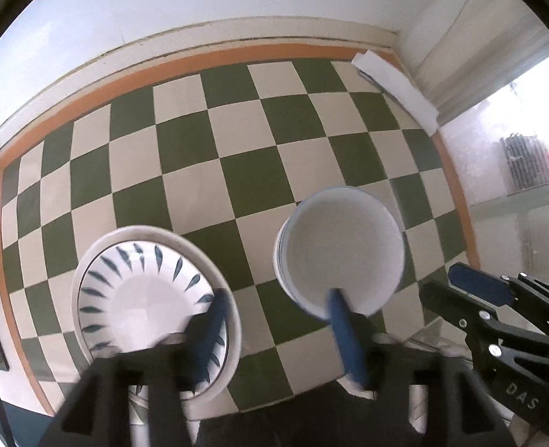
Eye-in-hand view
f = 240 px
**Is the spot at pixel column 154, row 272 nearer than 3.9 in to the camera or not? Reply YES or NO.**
NO.

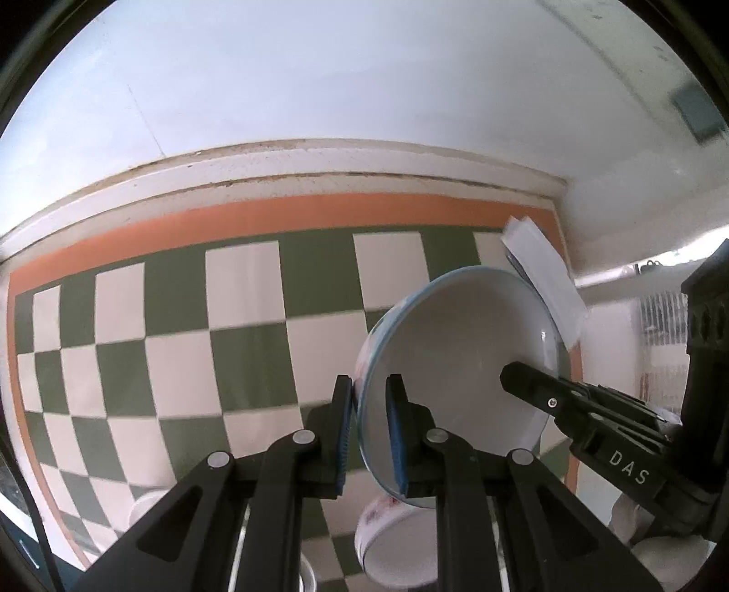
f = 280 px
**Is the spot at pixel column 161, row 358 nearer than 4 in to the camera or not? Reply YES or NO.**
NO.

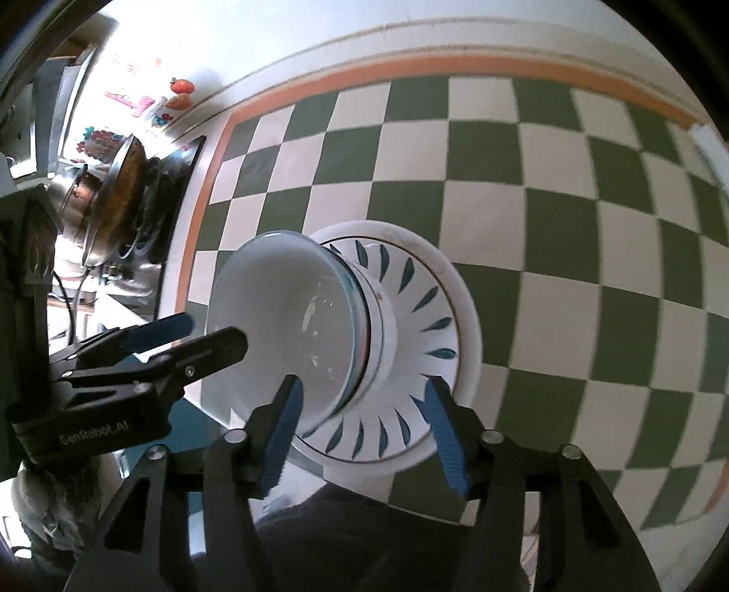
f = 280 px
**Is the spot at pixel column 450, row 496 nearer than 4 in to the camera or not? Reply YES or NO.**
NO.

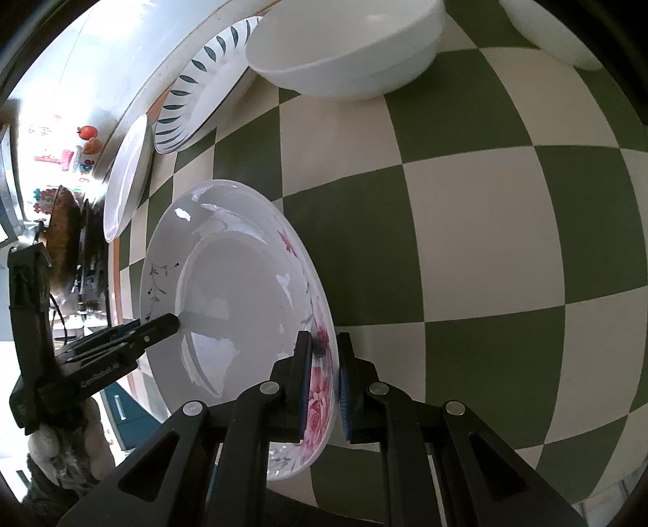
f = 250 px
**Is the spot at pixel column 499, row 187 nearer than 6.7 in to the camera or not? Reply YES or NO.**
YES.

